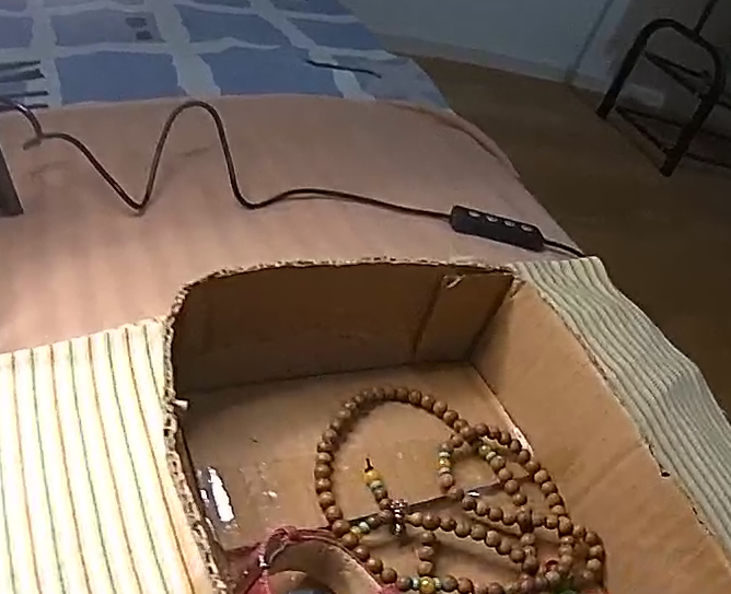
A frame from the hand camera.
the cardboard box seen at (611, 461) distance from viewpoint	0.27 m.
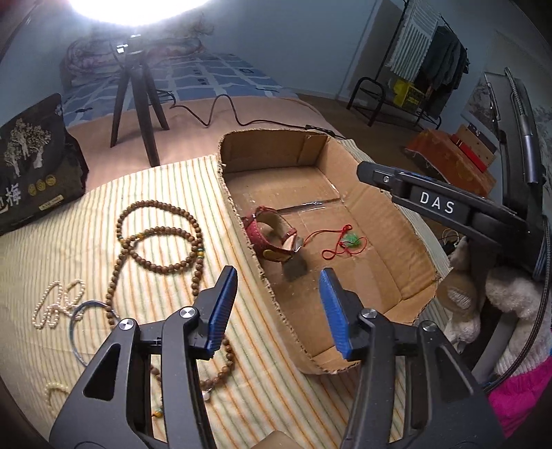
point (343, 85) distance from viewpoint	1.72 m.
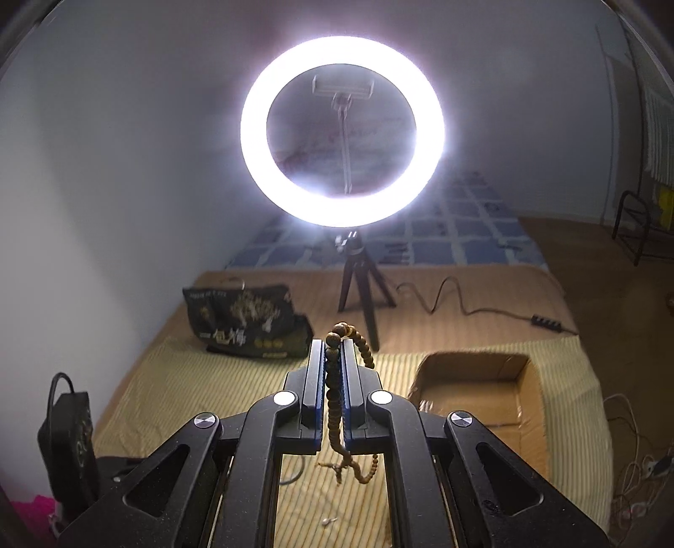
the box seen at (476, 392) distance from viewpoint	0.31 m.
